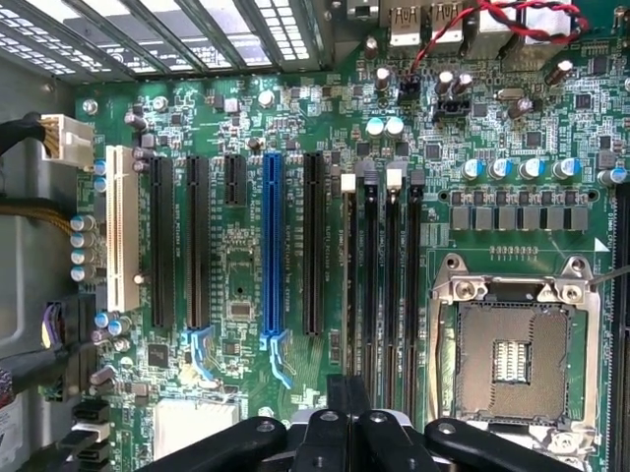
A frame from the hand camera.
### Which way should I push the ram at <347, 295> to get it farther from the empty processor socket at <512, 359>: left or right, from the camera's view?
left

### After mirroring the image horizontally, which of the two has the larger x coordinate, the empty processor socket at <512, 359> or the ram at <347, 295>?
the ram

